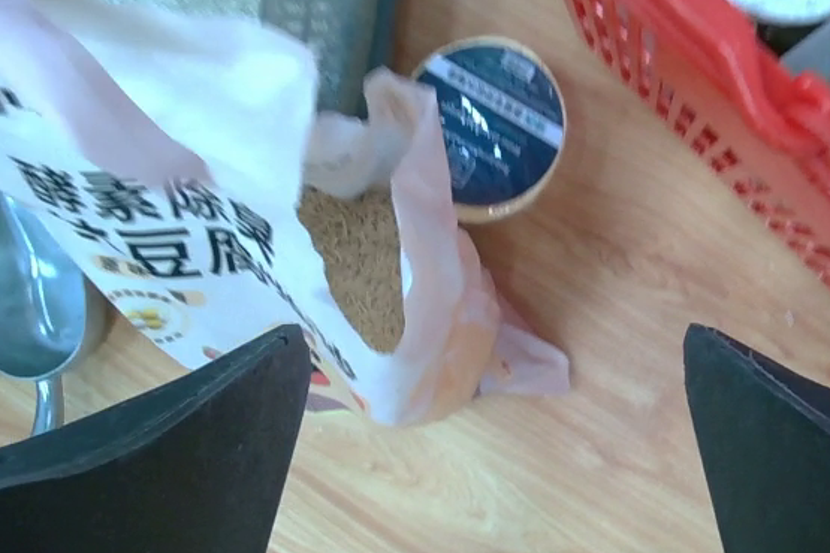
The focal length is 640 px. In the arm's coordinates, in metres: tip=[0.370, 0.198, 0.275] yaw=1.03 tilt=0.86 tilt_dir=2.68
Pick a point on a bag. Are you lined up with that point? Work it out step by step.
Bag: pixel (126, 111)
Going straight down, the gripper lands at: (527, 283)
Error right in the picture ≈ -0.111 m
Error up in the picture ≈ 0.064 m
Picture right, in the arm's axes = (cos(yaw), sin(yaw)) = (cos(1.03), sin(1.03)) = (0.515, 0.857)
Picture up, in the arm's axes = (-sin(yaw), cos(yaw)) = (-0.857, 0.515)
Move = error right × picture right + error up × picture up = -0.111 × (0.515, 0.857) + 0.064 × (-0.857, 0.515) = (-0.112, -0.062) m
Target = tip + move = (0.370, 0.198) + (-0.112, -0.062) = (0.258, 0.136) m
Distance to move = √((-0.112)² + (-0.062)²) = 0.128 m
Lined up (within 0.02 m)? 0.128 ≥ 0.02, so no
